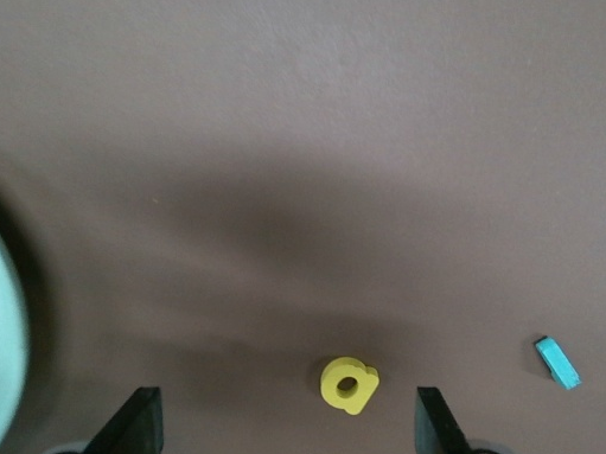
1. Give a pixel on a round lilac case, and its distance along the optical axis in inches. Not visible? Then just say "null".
null
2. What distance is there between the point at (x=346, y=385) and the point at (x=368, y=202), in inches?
about 3.6 in
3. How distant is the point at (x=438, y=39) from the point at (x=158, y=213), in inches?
about 5.6 in
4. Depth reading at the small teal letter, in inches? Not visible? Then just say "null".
about 8.6 in
